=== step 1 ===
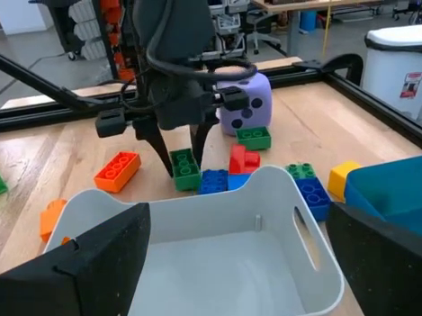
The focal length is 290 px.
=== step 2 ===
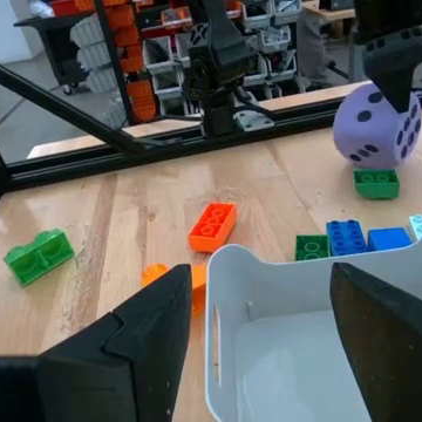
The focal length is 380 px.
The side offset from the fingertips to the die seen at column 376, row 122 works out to 16.2 cm right.
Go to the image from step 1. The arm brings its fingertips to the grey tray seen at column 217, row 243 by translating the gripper 0.3 cm left, 12.4 cm down and 15.2 cm forward.
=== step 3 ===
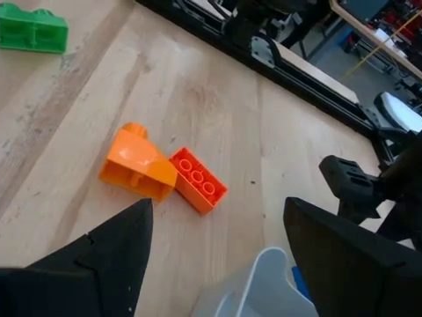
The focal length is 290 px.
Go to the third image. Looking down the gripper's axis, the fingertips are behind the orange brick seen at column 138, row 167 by 12.6 cm.
